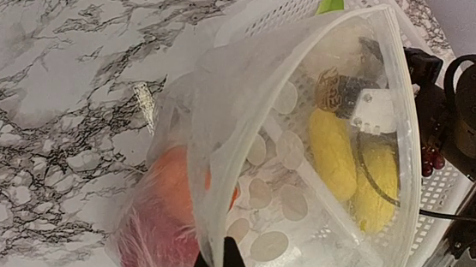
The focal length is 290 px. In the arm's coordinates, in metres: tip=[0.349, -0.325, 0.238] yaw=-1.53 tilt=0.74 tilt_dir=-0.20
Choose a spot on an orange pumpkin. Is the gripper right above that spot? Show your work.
Orange pumpkin: at (173, 183)
Spot straight below the gripper: (185, 213)
Offset right in the image ≈ -0.009 m
Offset up in the image ≈ 0.024 m
Image right, in the arm's axes = (cos(yaw), sin(yaw)) = (cos(-1.53), sin(-1.53)) = (0.041, -0.999)
Image up, in the arm's axes = (-sin(yaw), cos(yaw)) = (0.999, 0.041)
Move = offset right × image right + offset up × image up = -0.009 × (0.041, -0.999) + 0.024 × (0.999, 0.041) = (0.024, 0.010) m
Goal = tip + move = (0.349, -0.325) + (0.024, 0.010) = (0.373, -0.315) m
Distance to move = √(0.024² + 0.010²) = 0.026 m
Lined up (within 0.02 m)? 0.026 ≥ 0.02, so no
